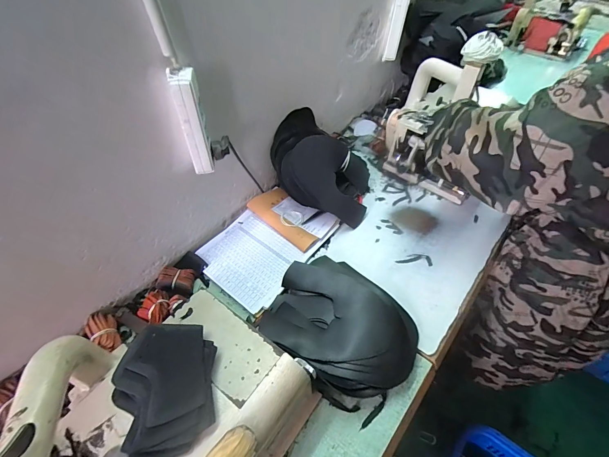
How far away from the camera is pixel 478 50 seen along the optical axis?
25.75 inches

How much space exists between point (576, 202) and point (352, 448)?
0.547m

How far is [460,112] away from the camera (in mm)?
590

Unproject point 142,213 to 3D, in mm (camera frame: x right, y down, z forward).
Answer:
(-293, -27, 563)

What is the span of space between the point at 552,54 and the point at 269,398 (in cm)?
177.1

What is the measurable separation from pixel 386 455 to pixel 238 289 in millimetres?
389

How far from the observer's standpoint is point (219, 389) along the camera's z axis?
0.409 m

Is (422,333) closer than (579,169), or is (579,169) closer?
(579,169)

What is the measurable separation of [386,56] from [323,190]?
48.6 centimetres

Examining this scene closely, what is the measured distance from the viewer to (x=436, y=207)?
816mm

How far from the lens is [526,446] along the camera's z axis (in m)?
1.148

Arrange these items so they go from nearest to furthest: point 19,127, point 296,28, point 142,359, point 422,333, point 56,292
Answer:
point 19,127 < point 142,359 < point 56,292 < point 422,333 < point 296,28

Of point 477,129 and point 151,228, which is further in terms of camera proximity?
point 151,228

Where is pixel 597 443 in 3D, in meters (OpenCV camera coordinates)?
(1.049, 0.769, 1.118)

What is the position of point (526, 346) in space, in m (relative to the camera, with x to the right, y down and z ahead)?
(0.493, 0.263, 0.693)

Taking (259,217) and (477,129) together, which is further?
(259,217)

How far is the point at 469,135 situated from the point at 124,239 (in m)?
0.629

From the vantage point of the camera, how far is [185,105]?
480mm

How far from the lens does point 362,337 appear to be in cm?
56.5

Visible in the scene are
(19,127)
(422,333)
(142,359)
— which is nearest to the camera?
(19,127)

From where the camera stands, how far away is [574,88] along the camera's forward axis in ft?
1.263

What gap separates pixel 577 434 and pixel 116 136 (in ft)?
5.521

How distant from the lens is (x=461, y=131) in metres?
0.546
